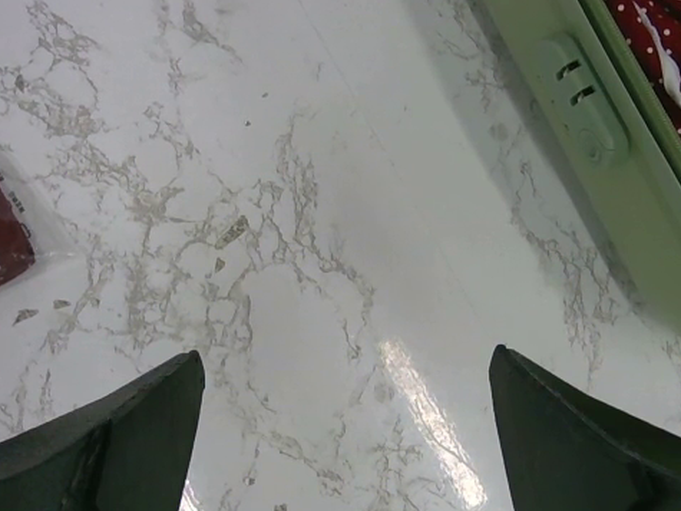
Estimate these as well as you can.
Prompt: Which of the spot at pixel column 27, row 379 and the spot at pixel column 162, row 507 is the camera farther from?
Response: Of the two, the spot at pixel column 27, row 379 and the spot at pixel column 162, row 507, the farther is the spot at pixel column 27, row 379.

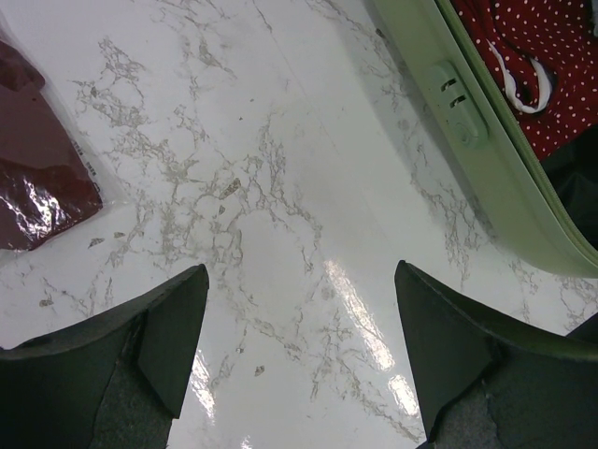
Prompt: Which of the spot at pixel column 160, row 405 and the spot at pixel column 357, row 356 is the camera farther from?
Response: Of the two, the spot at pixel column 160, row 405 and the spot at pixel column 357, row 356, the farther is the spot at pixel column 357, row 356.

